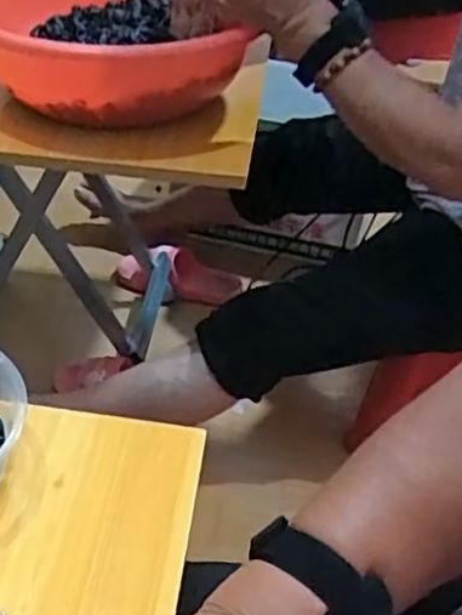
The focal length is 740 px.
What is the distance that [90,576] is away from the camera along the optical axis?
0.396m

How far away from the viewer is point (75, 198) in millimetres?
1487

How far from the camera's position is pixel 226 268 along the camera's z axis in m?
1.535

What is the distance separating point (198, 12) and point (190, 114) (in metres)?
0.117

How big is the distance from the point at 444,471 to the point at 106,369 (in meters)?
0.864

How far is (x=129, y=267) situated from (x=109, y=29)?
61.8 centimetres

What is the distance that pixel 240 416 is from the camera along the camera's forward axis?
116.0cm

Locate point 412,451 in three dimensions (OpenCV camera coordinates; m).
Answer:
(0.080, 0.067, 0.345)

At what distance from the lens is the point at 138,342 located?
118.2 centimetres

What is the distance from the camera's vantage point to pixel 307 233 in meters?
1.486

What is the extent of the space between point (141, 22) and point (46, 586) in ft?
2.370

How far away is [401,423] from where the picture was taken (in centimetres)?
35.9

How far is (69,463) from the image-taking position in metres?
0.457

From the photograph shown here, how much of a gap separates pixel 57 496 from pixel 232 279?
1.022m

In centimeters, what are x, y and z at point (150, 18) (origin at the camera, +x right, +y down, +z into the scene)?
(-10.3, -33.9, 93.7)

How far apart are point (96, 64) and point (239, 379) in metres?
0.429

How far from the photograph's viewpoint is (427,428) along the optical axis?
35.4cm

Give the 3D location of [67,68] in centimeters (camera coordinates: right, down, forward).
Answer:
(-15.7, -22.1, 71.4)
